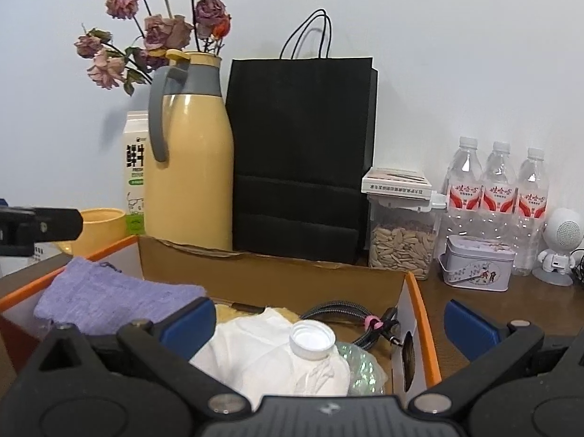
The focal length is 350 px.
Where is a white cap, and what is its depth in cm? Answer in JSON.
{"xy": [311, 338], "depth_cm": 21.8}
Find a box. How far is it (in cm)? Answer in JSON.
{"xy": [295, 285], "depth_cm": 37.1}
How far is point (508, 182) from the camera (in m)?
0.551
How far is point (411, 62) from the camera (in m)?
0.572
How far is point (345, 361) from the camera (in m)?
0.209
